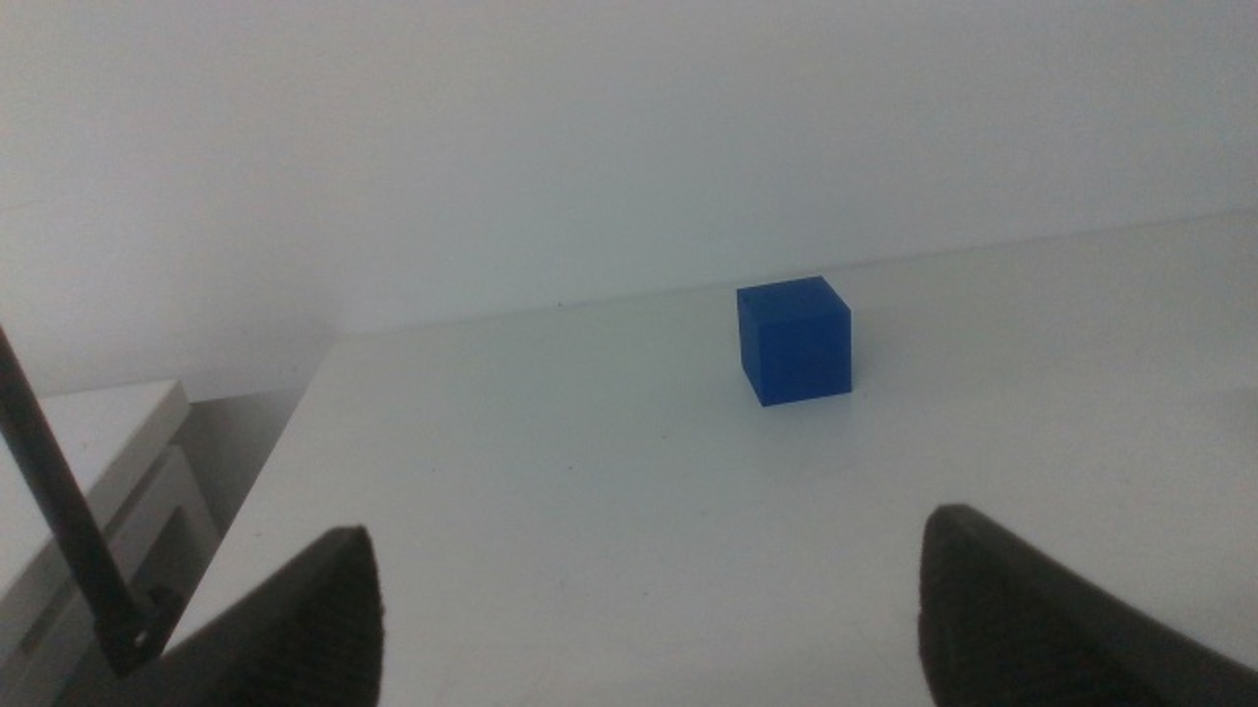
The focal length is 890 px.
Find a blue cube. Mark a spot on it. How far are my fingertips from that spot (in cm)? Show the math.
Where the fingertips would meet: at (666, 571), depth ≈ 11.9 cm
Blue cube: at (793, 313), depth ≈ 47.3 cm
Ahead = object depth − fingertip depth = 47.3 − 11.9 = 35.4 cm
Right of the fingertips ≈ 7.8 cm
Down from the fingertips ≈ -5.2 cm
Straight-line distance = √(ahead² + right² + down²) = √(35.4² + 7.8² + (-5.2)²) = 36.6 cm
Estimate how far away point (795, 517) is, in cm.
40.7
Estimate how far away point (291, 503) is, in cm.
47.8
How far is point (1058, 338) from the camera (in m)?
0.518
